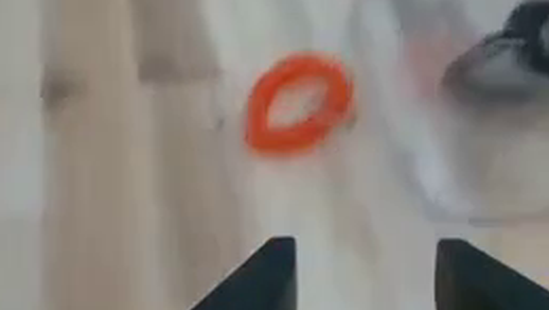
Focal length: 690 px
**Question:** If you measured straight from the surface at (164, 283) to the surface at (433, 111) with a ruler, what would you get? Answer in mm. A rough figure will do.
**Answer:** About 150 mm.

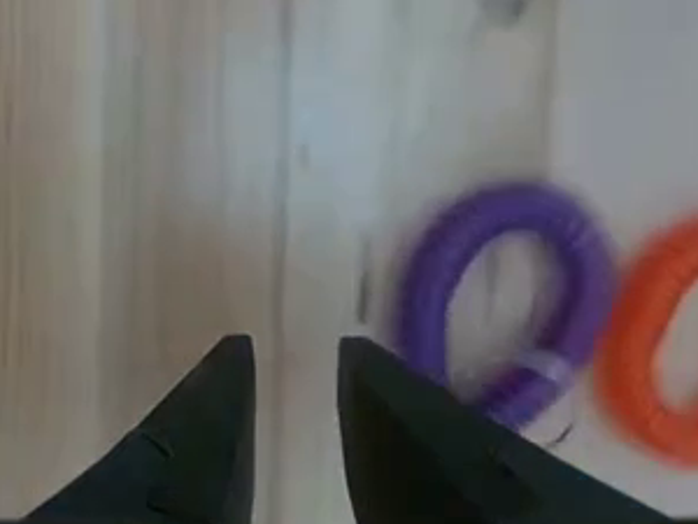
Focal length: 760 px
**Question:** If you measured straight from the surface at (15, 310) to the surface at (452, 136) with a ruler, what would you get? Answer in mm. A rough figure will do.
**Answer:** About 88 mm.

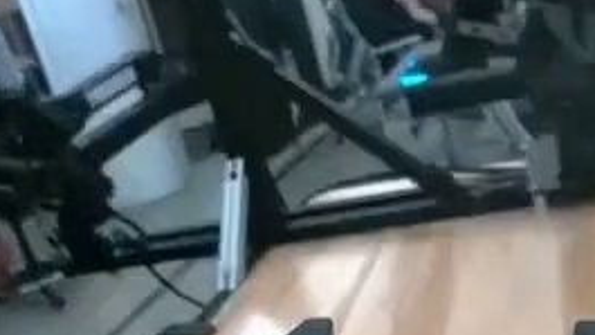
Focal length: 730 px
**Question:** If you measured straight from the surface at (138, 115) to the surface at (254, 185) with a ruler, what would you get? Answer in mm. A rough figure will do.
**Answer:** About 169 mm.

